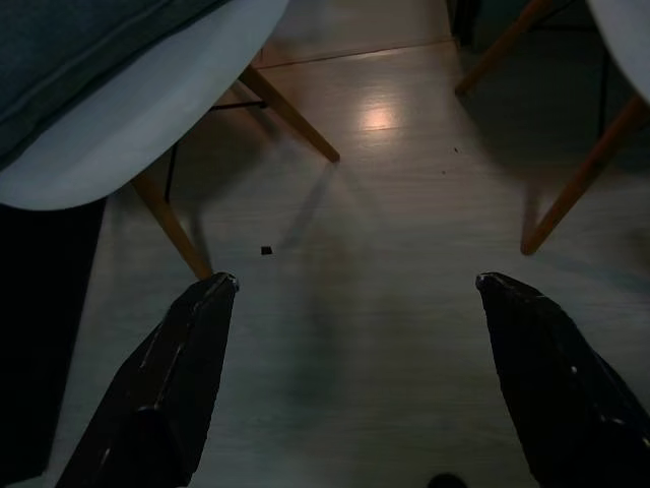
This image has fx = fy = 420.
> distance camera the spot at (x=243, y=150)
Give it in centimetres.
The depth is 92.2 cm.
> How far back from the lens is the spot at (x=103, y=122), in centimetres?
About 43.3 cm from the camera.
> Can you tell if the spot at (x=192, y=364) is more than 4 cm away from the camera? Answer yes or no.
Yes
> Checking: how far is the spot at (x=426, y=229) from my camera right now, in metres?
About 0.808 m.
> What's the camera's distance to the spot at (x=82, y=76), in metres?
It's about 0.414 m away.
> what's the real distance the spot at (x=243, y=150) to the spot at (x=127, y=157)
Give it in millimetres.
I get 514 mm.
